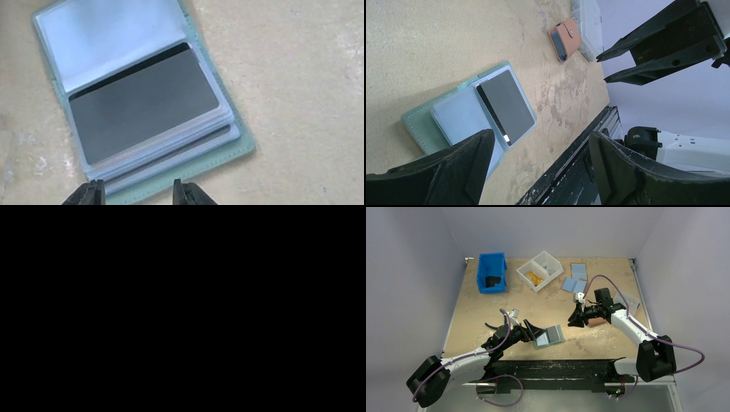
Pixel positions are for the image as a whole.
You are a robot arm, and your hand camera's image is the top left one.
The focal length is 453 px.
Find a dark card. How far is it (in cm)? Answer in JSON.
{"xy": [145, 105], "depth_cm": 27.8}
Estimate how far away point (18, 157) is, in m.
0.309
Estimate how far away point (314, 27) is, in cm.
29.5
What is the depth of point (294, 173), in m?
0.266
